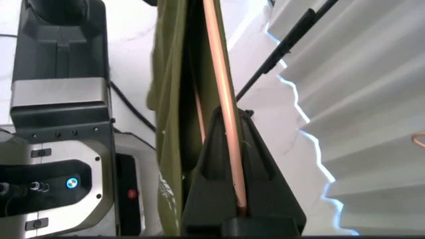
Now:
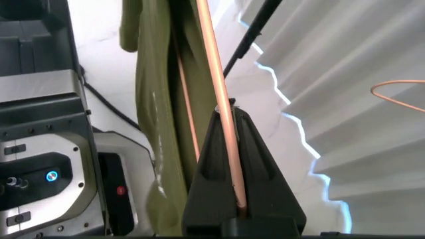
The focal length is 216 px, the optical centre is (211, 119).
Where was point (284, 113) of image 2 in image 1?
[302, 131]
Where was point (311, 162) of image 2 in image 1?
[325, 186]
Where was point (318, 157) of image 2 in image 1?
[333, 180]
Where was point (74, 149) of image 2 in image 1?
[96, 159]
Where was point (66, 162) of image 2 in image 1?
[86, 171]
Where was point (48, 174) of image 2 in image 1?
[69, 181]
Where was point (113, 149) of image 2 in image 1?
[129, 151]
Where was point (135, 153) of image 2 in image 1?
[149, 157]
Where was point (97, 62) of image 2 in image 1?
[123, 61]
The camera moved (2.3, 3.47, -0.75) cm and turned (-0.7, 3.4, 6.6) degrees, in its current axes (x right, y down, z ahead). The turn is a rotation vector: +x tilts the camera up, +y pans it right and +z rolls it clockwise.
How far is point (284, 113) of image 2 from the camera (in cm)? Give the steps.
In image 1: (302, 131)
Lens distortion: small
With the camera's turn undone = (302, 131) rotated by (0.7, -3.4, -6.6) degrees = (288, 119)
Parallax in y = 119 - 113 = 6 px, too small to triangulate
Depth: about 142.2 cm
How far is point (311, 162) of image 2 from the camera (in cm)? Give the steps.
In image 1: (325, 186)
Lens distortion: small
With the camera's turn undone = (325, 186) rotated by (0.7, -3.4, -6.6) degrees = (315, 169)
Parallax in y = 169 - 162 = 7 px, too small to triangulate
Depth: about 132.4 cm
